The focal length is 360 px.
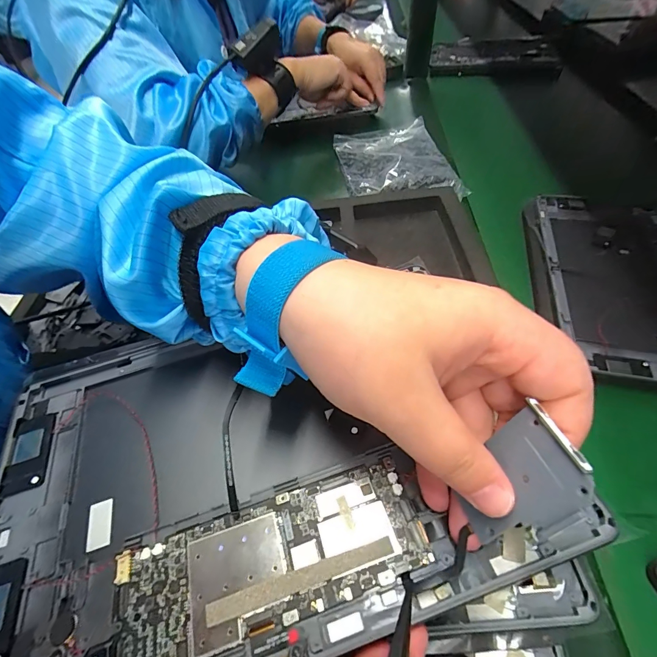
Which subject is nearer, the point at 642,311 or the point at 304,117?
the point at 642,311

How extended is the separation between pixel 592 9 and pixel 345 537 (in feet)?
4.12

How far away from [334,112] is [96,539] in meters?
0.64

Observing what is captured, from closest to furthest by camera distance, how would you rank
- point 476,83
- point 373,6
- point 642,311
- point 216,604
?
point 216,604 → point 642,311 → point 476,83 → point 373,6

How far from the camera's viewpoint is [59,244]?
0.20m

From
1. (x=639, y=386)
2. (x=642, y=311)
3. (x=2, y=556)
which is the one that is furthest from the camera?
(x=642, y=311)

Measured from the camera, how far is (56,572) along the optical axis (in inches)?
6.05

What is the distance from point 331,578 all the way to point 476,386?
0.09m

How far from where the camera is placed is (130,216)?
18.0 centimetres

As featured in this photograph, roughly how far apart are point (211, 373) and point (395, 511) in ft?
0.42

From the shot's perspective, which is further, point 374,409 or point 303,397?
point 303,397

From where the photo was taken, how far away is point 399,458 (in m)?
0.17

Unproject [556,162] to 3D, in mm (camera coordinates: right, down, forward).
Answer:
(484, -353, 768)

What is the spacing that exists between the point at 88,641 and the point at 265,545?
0.07 m

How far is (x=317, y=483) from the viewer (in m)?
0.17

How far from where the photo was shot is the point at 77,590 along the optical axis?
0.489 ft

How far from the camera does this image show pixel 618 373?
284mm

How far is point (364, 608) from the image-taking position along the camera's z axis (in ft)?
0.44

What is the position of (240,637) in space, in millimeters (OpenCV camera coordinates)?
(-32, 113, 132)

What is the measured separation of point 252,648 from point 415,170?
497 mm

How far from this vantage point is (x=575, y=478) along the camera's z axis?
0.345 feet

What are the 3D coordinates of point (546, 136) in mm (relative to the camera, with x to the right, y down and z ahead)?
(430, -378, 710)

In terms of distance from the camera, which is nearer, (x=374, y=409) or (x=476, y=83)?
(x=374, y=409)
